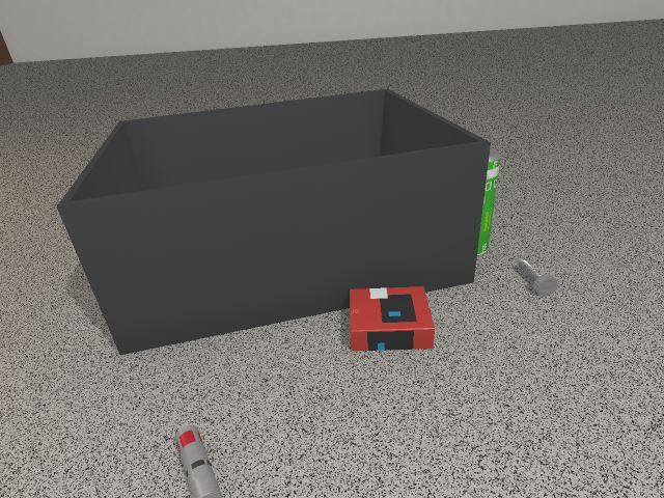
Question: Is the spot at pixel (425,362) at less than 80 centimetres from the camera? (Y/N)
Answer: Y

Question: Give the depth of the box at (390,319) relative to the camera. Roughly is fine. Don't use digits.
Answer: forty-three centimetres

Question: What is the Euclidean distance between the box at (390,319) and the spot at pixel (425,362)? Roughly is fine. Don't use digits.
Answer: five centimetres

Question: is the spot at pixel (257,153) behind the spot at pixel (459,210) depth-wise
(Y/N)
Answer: Y

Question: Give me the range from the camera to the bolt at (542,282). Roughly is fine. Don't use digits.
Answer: forty-eight centimetres

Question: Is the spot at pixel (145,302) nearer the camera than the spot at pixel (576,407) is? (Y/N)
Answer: N

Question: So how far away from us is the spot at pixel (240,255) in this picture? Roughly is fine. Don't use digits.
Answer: forty-three centimetres

